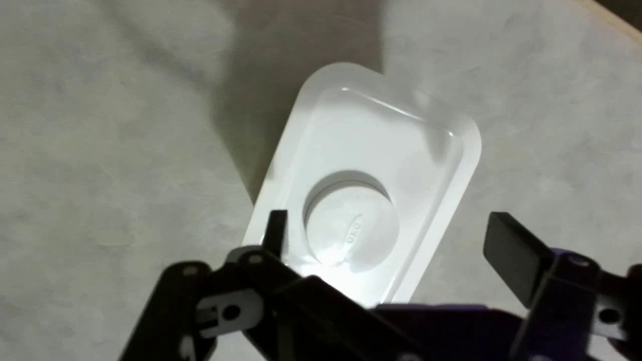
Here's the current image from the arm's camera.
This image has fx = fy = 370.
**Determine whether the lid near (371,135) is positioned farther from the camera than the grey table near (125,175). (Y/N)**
N.

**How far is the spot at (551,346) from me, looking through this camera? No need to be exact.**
7 cm.

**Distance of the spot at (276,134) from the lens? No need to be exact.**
35 cm.

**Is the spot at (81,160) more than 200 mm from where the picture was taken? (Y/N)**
Y.

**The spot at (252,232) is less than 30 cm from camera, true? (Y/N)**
Y.

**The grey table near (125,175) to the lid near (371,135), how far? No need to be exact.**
27 cm.

